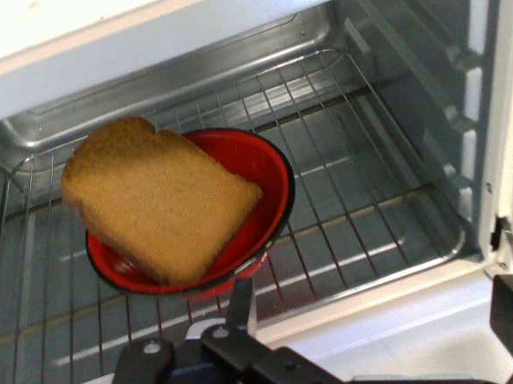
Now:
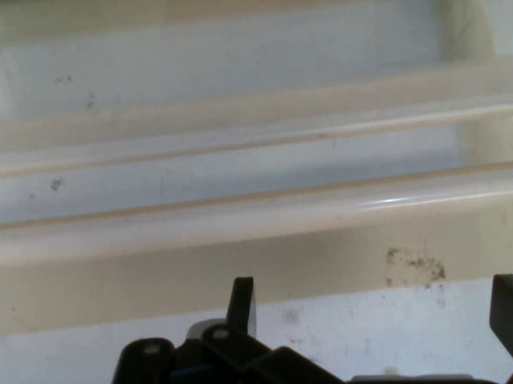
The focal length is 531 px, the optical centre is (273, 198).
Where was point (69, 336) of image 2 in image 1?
out of view
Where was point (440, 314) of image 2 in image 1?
out of view
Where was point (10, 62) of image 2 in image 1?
out of view
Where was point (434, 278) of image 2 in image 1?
out of view
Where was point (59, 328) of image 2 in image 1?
out of view
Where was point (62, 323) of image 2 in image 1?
out of view
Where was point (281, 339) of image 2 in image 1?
out of view
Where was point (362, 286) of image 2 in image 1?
out of view
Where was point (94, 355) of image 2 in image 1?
out of view
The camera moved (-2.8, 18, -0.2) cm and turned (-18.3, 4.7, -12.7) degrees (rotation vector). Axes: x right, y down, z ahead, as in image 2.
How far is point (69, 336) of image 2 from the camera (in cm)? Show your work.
Same point in image 1: out of view, so can't triangulate
Depth ≈ 31.0 cm
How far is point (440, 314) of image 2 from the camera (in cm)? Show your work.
Same point in image 1: out of view, so can't triangulate
Depth ≈ 30.3 cm
